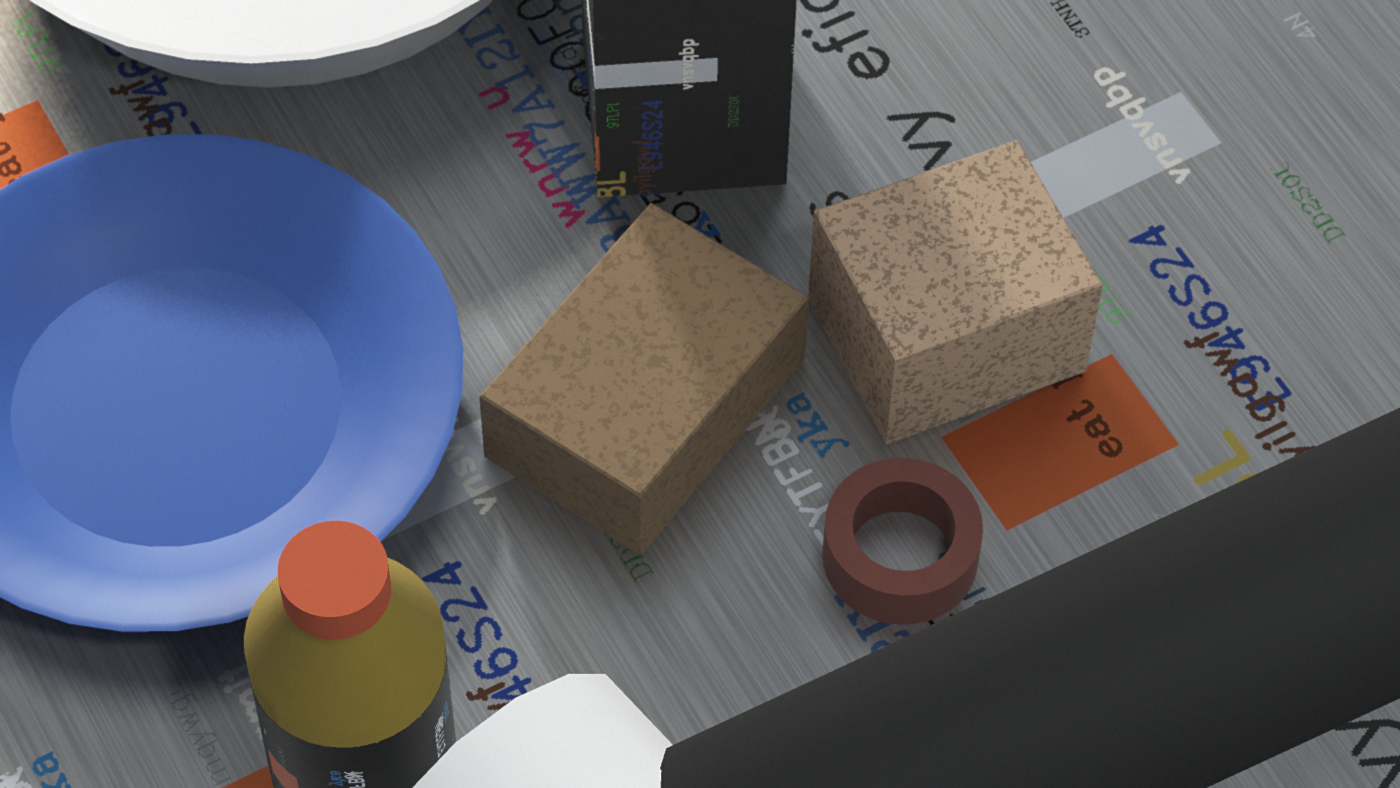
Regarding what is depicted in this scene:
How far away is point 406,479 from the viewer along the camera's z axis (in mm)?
1088

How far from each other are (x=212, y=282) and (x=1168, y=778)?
528 mm

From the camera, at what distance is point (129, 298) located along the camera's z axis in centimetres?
114.2

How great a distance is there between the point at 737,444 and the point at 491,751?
427 millimetres

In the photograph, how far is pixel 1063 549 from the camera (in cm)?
110.0

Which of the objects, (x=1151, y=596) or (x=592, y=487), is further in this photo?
(x=592, y=487)

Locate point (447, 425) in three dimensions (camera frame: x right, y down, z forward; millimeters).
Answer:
(-79, 10, 1095)

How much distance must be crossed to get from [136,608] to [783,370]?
22.0 cm

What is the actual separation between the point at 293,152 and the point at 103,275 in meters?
0.07

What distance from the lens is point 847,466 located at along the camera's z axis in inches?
43.92

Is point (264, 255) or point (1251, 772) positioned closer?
point (1251, 772)

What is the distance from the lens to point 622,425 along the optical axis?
3.538 ft

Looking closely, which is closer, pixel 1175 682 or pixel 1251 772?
pixel 1175 682

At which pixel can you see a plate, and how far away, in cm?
[206,374], 112.7 cm

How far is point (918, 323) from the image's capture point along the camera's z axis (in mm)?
1083

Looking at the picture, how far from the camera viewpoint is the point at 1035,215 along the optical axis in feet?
3.62

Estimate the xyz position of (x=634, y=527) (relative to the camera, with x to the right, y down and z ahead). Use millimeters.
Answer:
(-20, 42, 1084)

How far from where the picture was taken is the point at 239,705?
3.504 ft
